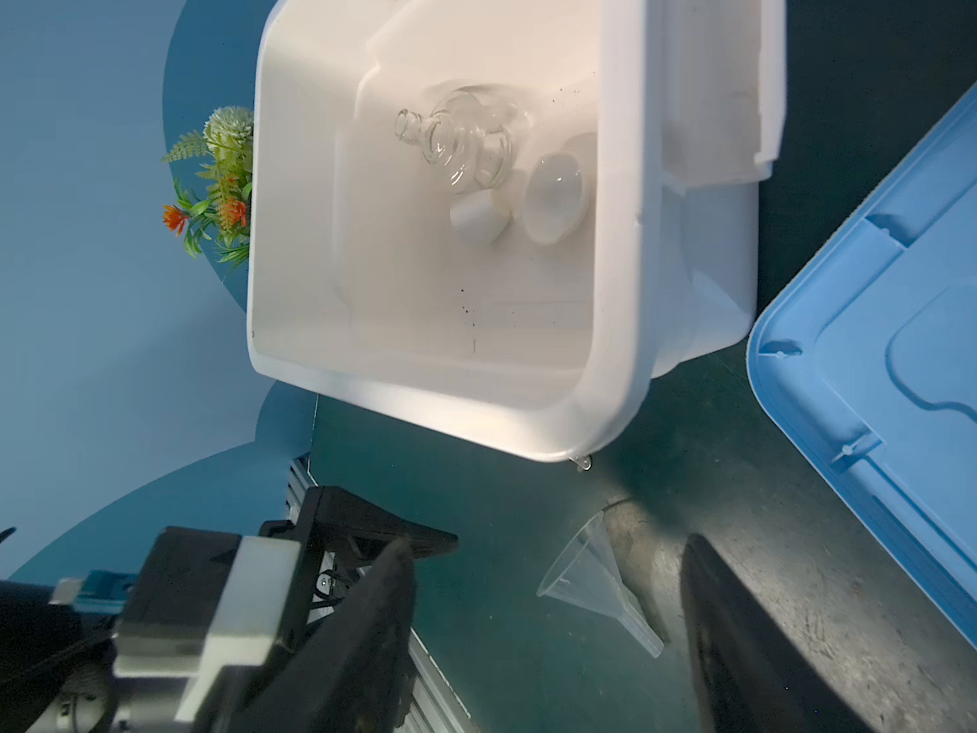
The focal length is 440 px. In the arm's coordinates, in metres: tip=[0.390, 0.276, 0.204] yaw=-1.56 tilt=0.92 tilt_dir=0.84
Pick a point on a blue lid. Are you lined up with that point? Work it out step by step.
Blue lid: at (951, 357)
Where the gripper would land if lowered straight down: (781, 439)
Gap right in the picture ≈ 0.068 m
Gap up in the picture ≈ 0.039 m
Picture right, in the arm's axes = (cos(yaw), sin(yaw)) = (cos(-1.56), sin(-1.56)) = (0.011, -1.000)
Picture up, in the arm's axes = (-sin(yaw), cos(yaw)) = (1.000, 0.011)
Move = gap right × picture right + gap up × picture up = 0.068 × (0.011, -1.000) + 0.039 × (1.000, 0.011) = (0.040, -0.068) m
New position = tip + move = (0.390, 0.276) + (0.040, -0.068) = (0.430, 0.208) m
Distance to move = √(0.040² + (-0.068)²) = 0.079 m
Lined up (within 0.02 m)? 0.079 ≥ 0.02, so no
